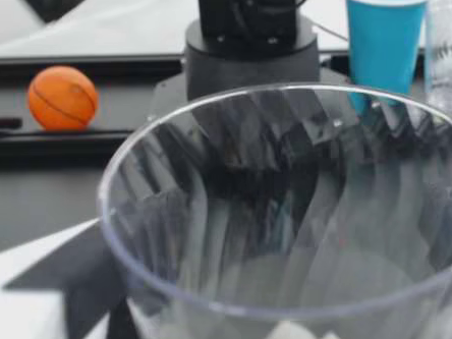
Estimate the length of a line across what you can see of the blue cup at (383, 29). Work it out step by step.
Actual size: about 7.2 cm
Opposite edges: (348, 21), (418, 37)
Size in the image = sqrt((418 - 348)^2 + (37 - 21)^2) = 72 px
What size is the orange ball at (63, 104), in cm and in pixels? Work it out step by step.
Actual size: about 6.0 cm
Opposite edges: (63, 66), (63, 129)
Size in the image = 129 - 66 = 63 px
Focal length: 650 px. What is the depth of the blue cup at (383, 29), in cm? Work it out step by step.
Depth = focal length * actual size / size in the image = 650 * 7.2 / 72 = 65.0 cm
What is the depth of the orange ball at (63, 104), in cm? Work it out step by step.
Depth = focal length * actual size / size in the image = 650 * 6.0 / 63 = 61.9 cm
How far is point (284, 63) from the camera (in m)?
0.545
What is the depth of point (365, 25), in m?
0.634
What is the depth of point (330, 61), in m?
0.728
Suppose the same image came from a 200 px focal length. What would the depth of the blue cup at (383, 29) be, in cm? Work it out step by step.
Depth = focal length * actual size / size in the image = 200 * 7.2 / 72 = 20.0 cm
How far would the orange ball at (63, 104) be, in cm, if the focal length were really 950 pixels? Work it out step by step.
Depth = focal length * actual size / size in the image = 950 * 6.0 / 63 = 90.5 cm
